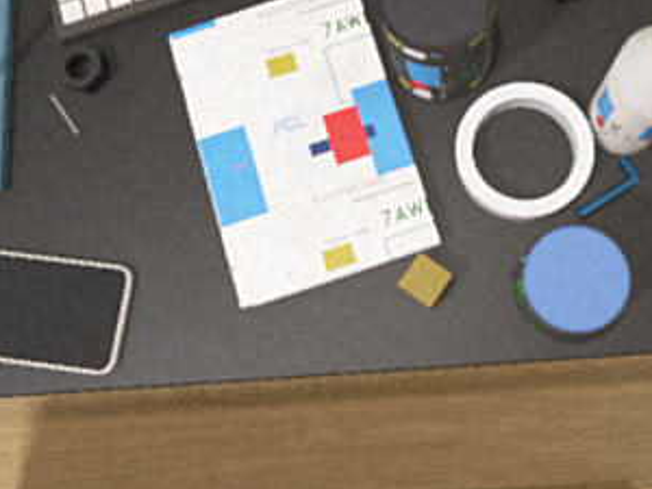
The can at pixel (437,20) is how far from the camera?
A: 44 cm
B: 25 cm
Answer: A: 44 cm
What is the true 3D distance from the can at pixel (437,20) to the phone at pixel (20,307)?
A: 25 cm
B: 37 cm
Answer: B: 37 cm
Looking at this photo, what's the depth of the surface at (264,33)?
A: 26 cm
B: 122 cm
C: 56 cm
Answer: C: 56 cm
